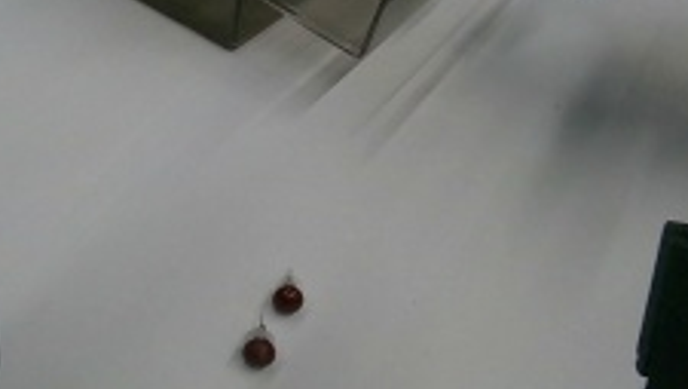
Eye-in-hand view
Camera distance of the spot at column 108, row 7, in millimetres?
348 mm
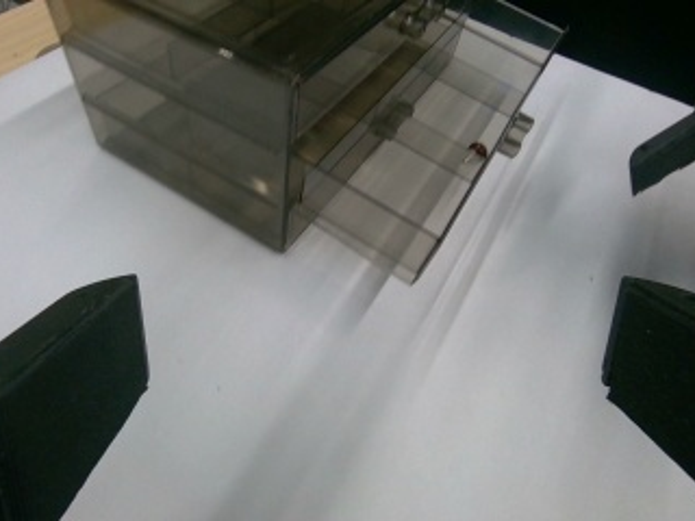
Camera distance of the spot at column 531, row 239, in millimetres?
287 mm
